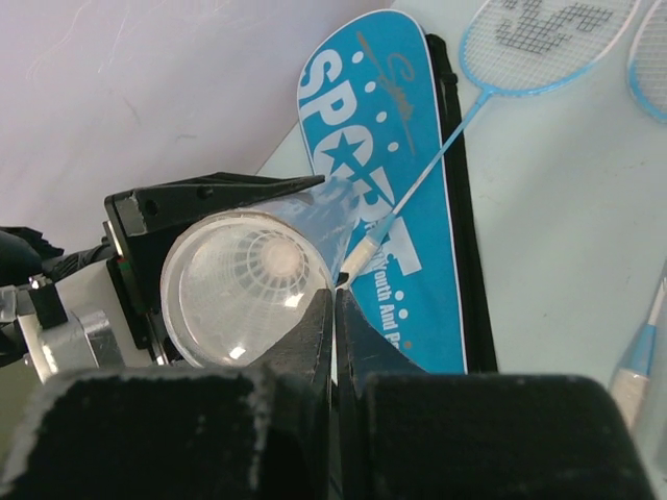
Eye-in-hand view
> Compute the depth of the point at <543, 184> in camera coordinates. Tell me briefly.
It's about 476 mm away.
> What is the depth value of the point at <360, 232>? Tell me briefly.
About 576 mm.
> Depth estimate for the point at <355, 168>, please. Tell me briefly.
It's 615 mm away.
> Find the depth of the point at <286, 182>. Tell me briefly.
247 mm or so.
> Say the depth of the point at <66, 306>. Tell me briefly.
It's about 171 mm away.
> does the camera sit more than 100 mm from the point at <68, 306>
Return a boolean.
true
